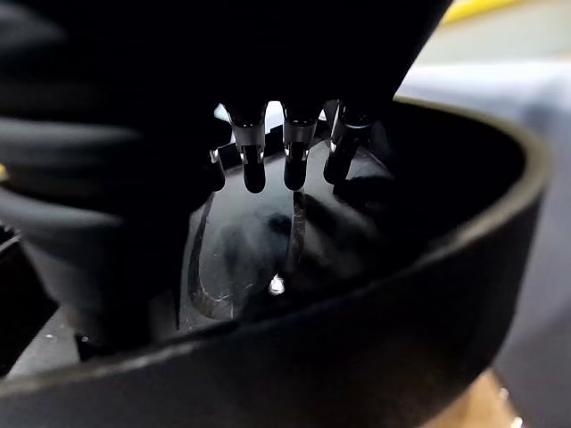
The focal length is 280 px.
point (533, 182) camera depth ... 0.07 metres.
sensor-to-point (326, 245) distance ... 0.14 metres.
point (58, 275) depth value ... 0.06 metres.
